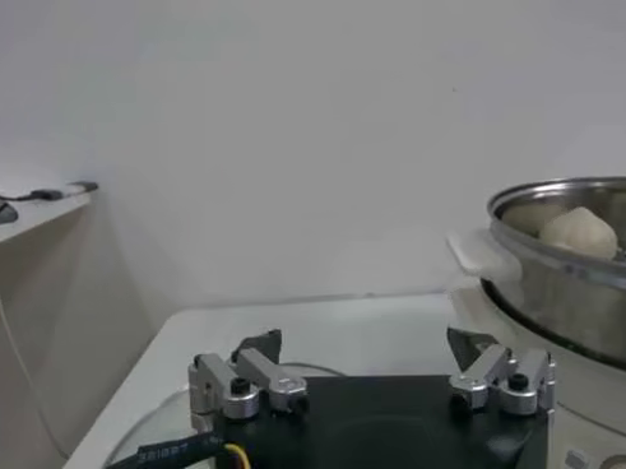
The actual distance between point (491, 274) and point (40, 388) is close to 82 cm.
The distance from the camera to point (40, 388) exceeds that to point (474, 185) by 14 cm.
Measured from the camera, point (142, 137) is 64 cm away.
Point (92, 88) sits 62 cm from the camera.
